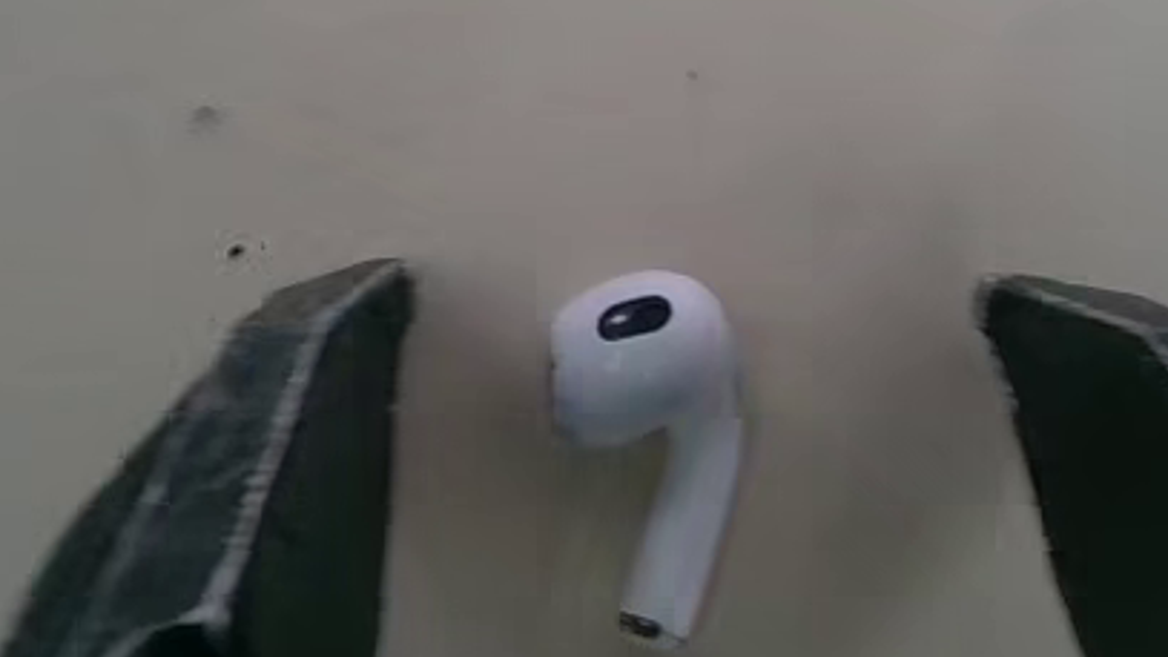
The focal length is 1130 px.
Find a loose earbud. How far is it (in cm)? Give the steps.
Pixel: (647, 383)
Edges: (639, 274), (664, 643)
Apparent span = √((664 - 639)² + (643 - 274)²) = 370 px
Real span ≈ 3.4 cm
Distance = focal length × real span / apparent span = 1130 × 3.4 / 370 = 10.4 cm
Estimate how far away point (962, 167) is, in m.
0.110
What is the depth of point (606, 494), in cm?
10.8
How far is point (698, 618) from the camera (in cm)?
10.7
